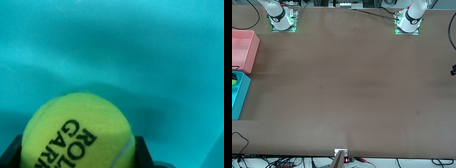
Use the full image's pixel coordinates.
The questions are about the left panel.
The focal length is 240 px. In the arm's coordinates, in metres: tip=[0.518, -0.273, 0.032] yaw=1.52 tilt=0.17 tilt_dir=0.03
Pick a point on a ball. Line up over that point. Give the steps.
Ball: at (77, 149)
Spot straight below the gripper: (83, 123)
Error right in the image ~ 0.000 m
Error up in the image ~ 0.028 m (measured in the arm's xy plane; from this camera angle, the point appears below the landing spot)
Image right, in the arm's axes = (cos(yaw), sin(yaw)) = (cos(1.52), sin(1.52)) = (0.051, 0.999)
Image up, in the arm's axes = (-sin(yaw), cos(yaw)) = (-0.999, 0.051)
Move = error right * image right + error up * image up = 0.000 * (0.051, 0.999) + 0.028 * (-0.999, 0.051) = (-0.028, 0.001) m
Target = tip + move = (0.518, -0.273) + (-0.028, 0.001) = (0.490, -0.272) m
Length of the move = sqrt((-0.028)**2 + 0.001**2) = 0.028 m
Lined up before moving (within 0.02 m)? 0.028 >= 0.02, so no
